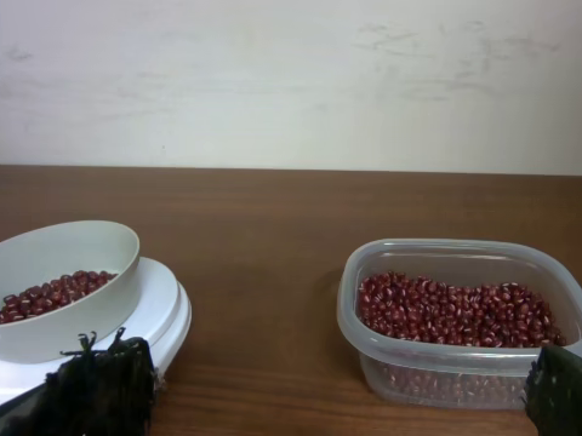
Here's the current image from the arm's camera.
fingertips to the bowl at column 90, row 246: 31.5 cm
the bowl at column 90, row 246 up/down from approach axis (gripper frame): 8.6 cm down
